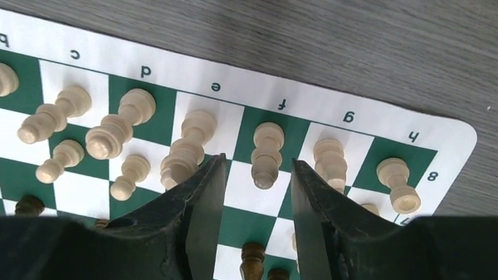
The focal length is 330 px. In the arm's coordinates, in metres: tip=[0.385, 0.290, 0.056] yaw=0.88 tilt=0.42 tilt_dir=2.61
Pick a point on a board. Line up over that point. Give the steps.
Board: pixel (51, 56)
Going straight down, the gripper lands at: (256, 165)
Error right in the image ≈ -0.110 m
Error up in the image ≈ 0.040 m
Image right, in the arm's axes = (cos(yaw), sin(yaw)) = (cos(0.88), sin(0.88)) = (0.637, 0.771)
Image up, in the arm's axes = (-sin(yaw), cos(yaw)) = (-0.771, 0.637)
Move = error right × image right + error up × image up = -0.110 × (0.637, 0.771) + 0.040 × (-0.771, 0.637) = (-0.101, -0.059) m
New position = tip + move = (0.385, 0.290) + (-0.101, -0.059) = (0.284, 0.231) m
Length of the move = √((-0.101)² + (-0.059)²) = 0.117 m
Already lined up (within 0.02 m)? 0.117 ≥ 0.02, so no
